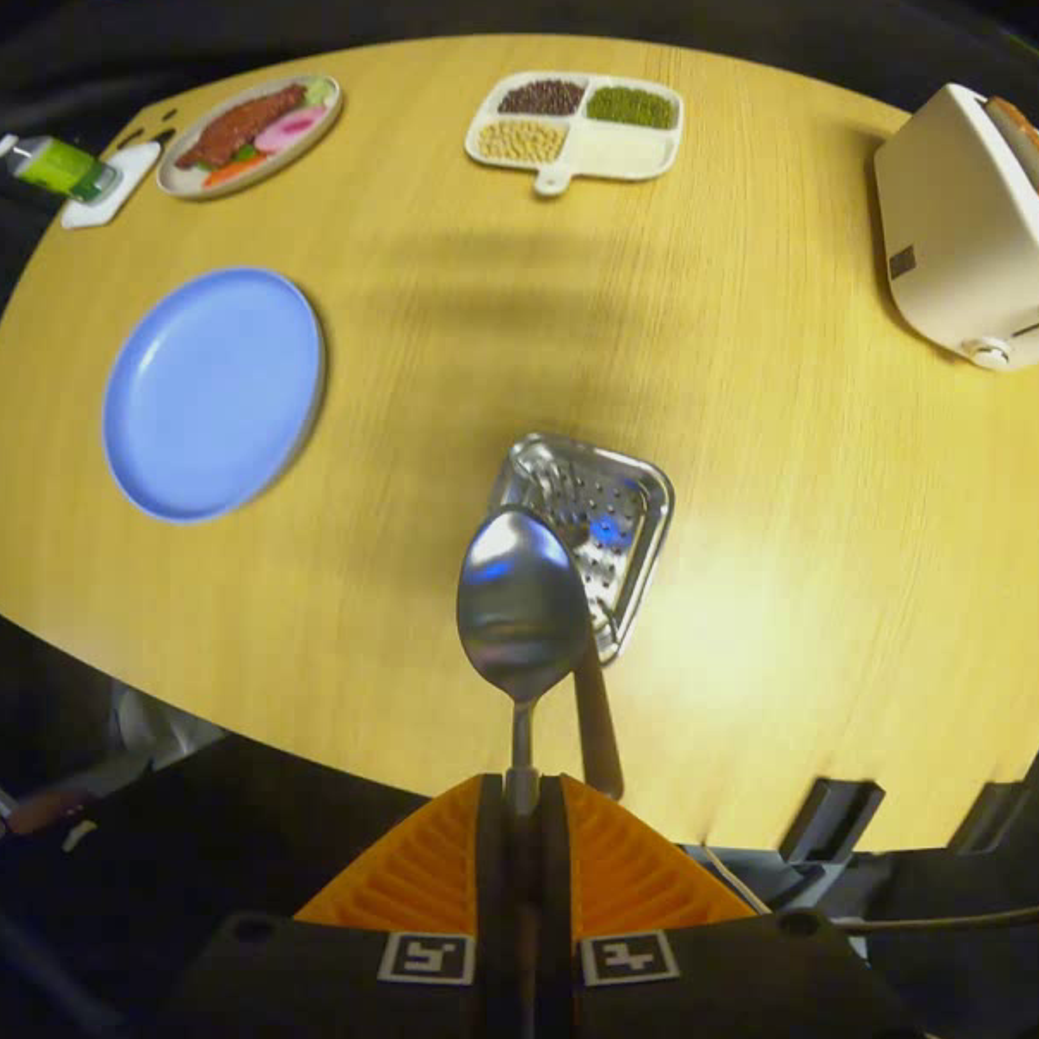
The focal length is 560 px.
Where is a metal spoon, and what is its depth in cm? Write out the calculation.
Location: (518, 666)
Endpoints: (477, 670), (589, 642)
Size in the image = √((589 - 477)² + (670 - 642)²) = 115 px
Actual size ≈ 3.1 cm
Distance from the camera = focal length × actual size / size in the image = 560 × 3.1 / 115 = 15.1 cm
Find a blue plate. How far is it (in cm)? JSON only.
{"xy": [219, 360], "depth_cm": 34.4}
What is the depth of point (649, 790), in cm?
32.9
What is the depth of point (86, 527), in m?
0.376
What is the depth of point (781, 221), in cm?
29.5
